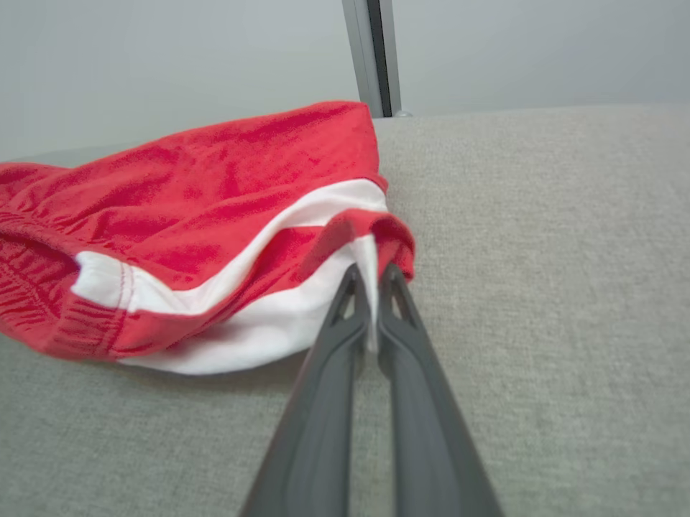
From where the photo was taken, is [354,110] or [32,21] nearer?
[354,110]

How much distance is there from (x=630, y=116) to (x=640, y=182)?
0.333ft

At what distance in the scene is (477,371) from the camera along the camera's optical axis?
0.415 feet

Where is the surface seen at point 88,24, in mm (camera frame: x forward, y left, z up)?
(611, 439, 400)

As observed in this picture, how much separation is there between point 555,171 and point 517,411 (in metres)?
0.15

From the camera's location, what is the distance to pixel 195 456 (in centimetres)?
13.1

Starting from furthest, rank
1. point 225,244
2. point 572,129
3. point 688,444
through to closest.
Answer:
point 572,129
point 225,244
point 688,444

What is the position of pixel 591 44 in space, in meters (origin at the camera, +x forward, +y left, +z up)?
(0.463, -0.354, 0.309)

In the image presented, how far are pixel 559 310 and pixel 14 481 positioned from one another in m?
0.23

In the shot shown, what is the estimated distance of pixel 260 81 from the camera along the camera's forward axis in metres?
0.62

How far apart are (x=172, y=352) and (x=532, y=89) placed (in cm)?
60.9

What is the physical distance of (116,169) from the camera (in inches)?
8.24

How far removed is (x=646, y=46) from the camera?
1.458 ft

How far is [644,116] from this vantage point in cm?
23.9

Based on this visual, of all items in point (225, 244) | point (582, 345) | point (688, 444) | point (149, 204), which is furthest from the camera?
point (149, 204)

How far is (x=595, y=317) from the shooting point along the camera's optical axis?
0.13 metres

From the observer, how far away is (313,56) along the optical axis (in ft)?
1.87

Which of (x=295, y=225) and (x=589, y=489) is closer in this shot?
(x=589, y=489)

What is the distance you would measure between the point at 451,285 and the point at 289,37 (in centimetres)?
55.7

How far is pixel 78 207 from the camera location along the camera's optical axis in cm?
19.2

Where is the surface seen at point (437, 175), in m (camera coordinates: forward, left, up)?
(0.224, -0.060, 0.054)

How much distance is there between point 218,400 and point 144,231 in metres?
0.10
